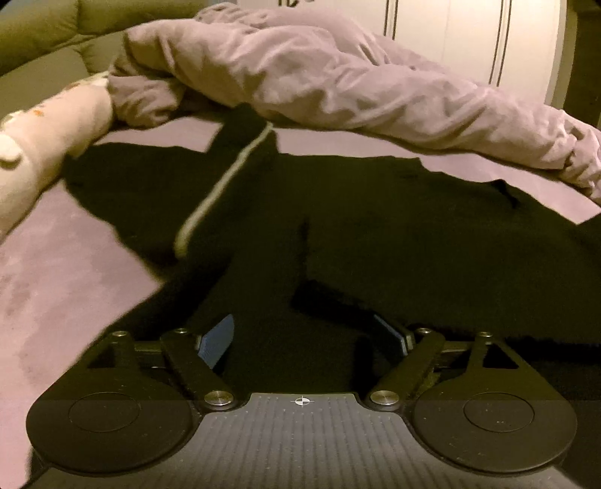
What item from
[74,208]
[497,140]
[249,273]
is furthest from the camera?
[497,140]

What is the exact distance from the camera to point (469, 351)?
0.084m

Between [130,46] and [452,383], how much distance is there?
736 mm

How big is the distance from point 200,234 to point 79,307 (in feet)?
0.442

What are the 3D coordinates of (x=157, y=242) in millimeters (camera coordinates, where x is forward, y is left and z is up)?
(195, 112, 4)

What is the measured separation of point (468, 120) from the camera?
0.400 meters

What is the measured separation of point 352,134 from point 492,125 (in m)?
0.269

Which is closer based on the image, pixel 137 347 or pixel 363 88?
pixel 137 347

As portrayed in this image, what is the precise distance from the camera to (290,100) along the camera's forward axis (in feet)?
1.467

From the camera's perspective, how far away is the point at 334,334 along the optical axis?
0.552ft

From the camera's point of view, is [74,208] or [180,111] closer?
[74,208]

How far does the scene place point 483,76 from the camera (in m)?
1.371

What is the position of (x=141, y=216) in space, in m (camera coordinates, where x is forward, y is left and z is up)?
(0.237, 0.156, 0.031)

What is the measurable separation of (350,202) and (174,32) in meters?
0.534

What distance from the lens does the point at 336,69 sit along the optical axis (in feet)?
1.435

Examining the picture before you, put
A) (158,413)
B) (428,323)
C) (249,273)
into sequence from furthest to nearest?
1. (249,273)
2. (428,323)
3. (158,413)

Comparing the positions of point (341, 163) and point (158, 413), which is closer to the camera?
point (158, 413)

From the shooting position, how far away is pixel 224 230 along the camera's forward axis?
206mm

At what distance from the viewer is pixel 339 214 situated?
244 millimetres

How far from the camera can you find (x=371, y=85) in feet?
1.403

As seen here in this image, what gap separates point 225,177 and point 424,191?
0.712 feet

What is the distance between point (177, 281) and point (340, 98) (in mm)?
419

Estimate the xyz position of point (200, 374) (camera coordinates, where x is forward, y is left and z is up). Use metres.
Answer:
(0.071, 0.029, -0.036)
